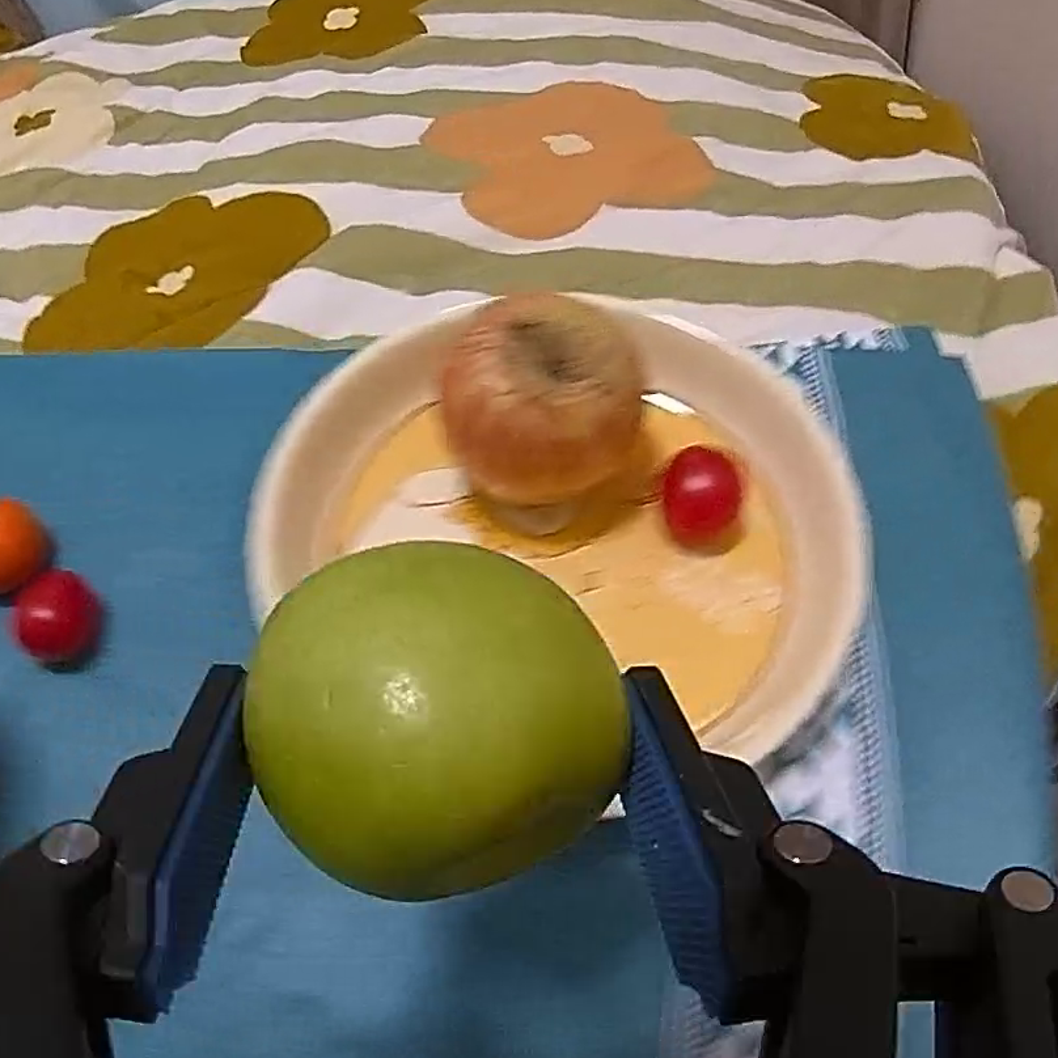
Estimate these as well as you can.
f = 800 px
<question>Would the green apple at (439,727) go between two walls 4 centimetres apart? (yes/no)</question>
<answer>No.</answer>
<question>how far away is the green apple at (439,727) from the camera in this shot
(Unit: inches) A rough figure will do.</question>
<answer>4 inches.</answer>
